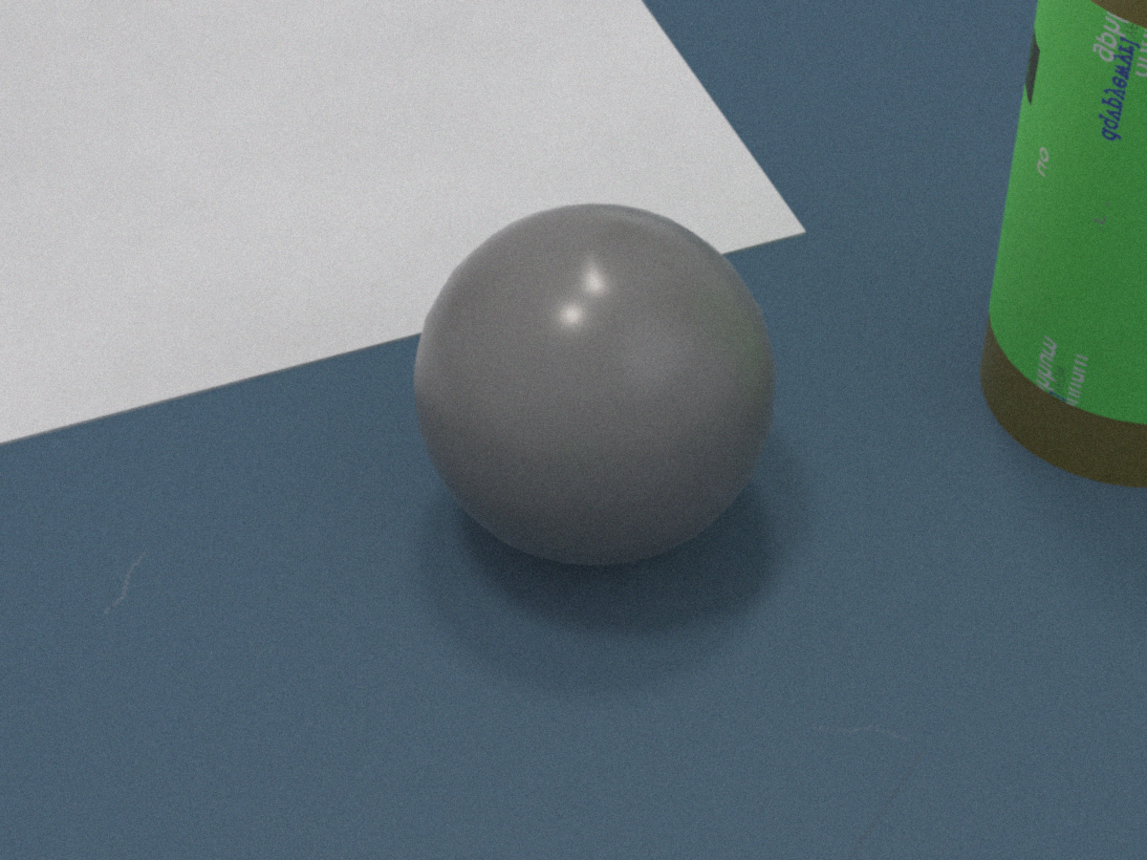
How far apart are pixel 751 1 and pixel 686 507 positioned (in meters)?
0.18

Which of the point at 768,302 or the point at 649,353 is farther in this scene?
the point at 768,302

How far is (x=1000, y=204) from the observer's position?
1.194 ft

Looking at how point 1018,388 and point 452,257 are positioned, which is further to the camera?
point 452,257

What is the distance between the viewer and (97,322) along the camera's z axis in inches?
13.71

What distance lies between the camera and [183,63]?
0.41 m

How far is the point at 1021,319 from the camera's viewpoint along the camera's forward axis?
30.3 centimetres

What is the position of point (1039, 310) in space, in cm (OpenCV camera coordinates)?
(7.5, -1.9, 29.7)

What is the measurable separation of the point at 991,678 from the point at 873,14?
7.24 inches

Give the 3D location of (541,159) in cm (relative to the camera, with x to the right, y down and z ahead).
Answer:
(-0.7, -5.5, 37.9)

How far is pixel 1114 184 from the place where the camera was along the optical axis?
0.27 metres

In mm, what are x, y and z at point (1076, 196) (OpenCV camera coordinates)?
(75, -35, 278)

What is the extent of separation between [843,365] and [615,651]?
0.08 metres

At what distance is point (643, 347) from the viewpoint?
10.39 inches

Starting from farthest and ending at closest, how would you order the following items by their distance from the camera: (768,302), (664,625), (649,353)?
(768,302) > (664,625) > (649,353)

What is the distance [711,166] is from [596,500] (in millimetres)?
126

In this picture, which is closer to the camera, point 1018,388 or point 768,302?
point 1018,388

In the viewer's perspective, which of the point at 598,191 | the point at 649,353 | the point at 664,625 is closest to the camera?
the point at 649,353

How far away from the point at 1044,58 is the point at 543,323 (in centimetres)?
8.4

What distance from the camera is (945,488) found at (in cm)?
31.1

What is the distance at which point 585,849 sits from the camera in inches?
10.42

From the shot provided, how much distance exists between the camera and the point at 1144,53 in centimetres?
25.5
